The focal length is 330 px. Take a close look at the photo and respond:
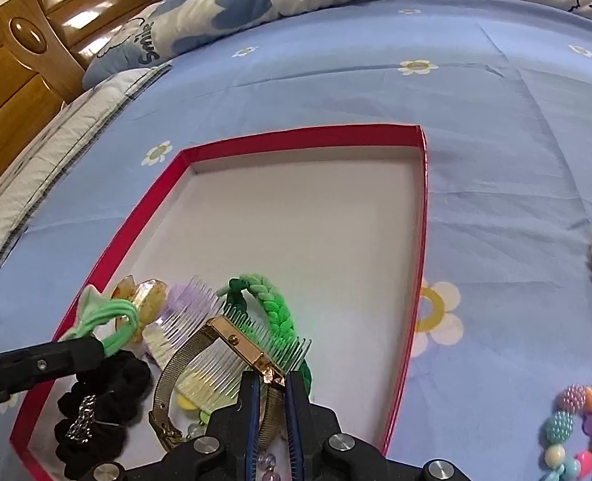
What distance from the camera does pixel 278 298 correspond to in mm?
156

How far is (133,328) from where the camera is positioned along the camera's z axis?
0.537ft

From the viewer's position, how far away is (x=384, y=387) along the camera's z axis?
0.126m

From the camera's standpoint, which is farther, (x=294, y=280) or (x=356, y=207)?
(x=356, y=207)

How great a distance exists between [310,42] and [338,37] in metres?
0.046

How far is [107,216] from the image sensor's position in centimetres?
30.5

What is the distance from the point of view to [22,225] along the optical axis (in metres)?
0.408

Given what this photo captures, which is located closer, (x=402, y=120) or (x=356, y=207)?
(x=356, y=207)

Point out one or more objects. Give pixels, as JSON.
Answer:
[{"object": "bead bracelet", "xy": [271, 480]}]

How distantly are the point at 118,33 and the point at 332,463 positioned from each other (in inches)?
44.00

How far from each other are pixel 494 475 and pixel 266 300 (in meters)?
0.132

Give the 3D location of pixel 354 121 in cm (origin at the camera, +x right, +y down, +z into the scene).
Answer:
(5.2, -10.5, 27.2)

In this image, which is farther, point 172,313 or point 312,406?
point 172,313

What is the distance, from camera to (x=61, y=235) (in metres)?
0.326

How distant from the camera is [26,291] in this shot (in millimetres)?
278

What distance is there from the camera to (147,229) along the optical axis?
9.89 inches

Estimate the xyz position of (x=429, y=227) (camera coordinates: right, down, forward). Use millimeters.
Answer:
(78, -10, 179)

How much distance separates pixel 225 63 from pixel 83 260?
429mm
